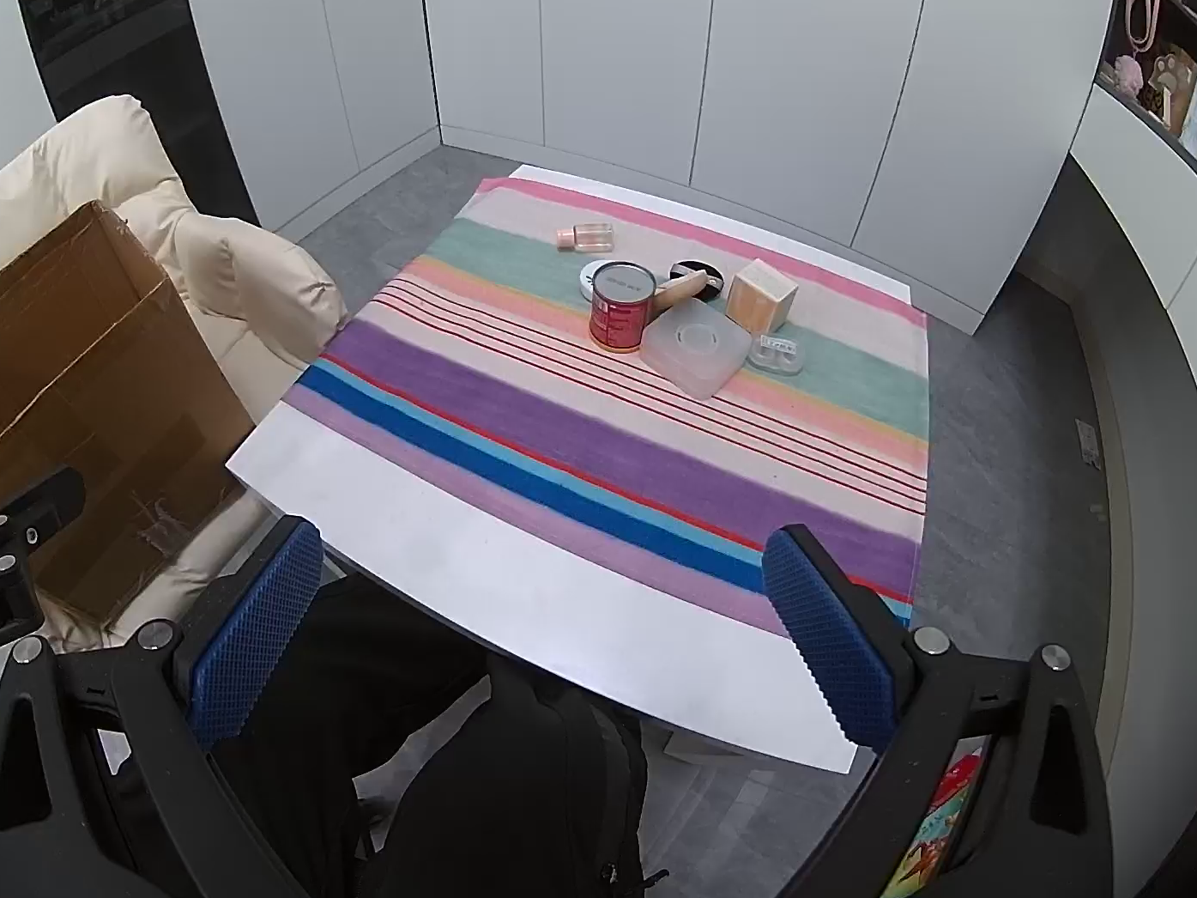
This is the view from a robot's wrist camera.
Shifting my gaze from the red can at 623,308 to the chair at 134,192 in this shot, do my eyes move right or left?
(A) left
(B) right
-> A
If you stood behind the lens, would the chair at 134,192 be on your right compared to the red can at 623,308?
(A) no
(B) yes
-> A
